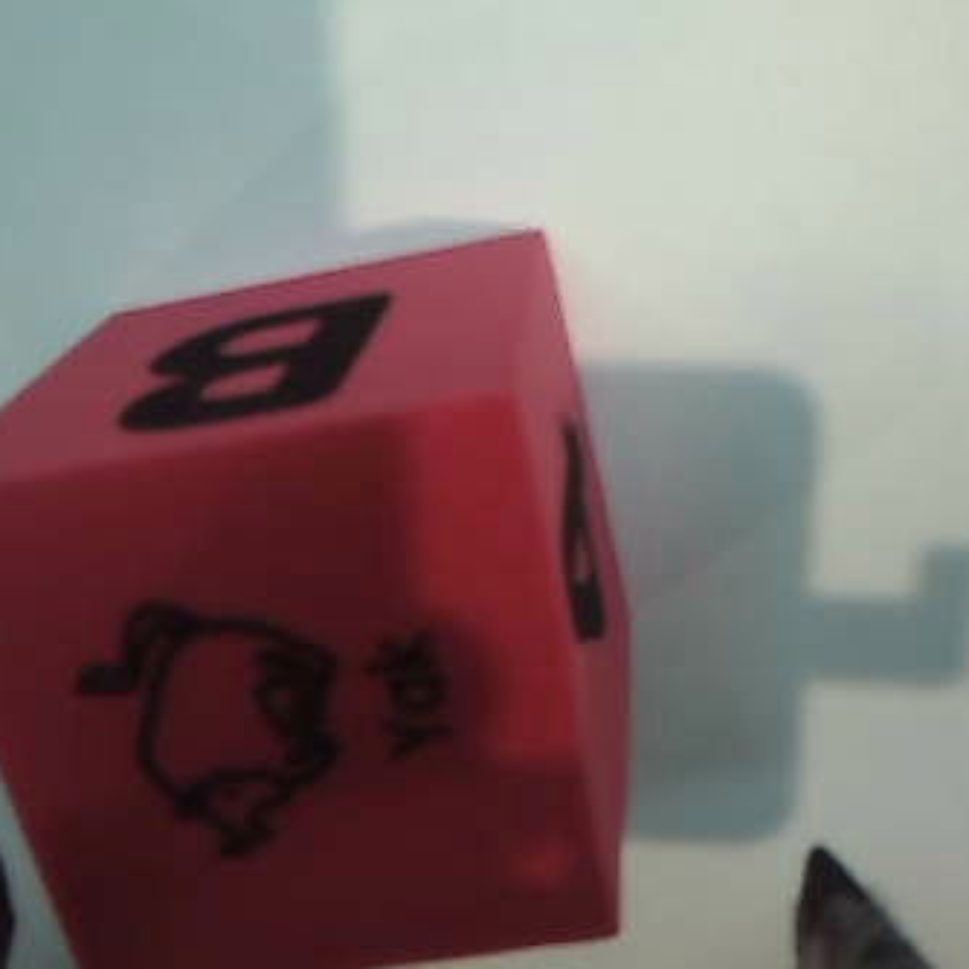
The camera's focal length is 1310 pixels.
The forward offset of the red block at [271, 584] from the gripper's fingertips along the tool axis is 1.4 cm.
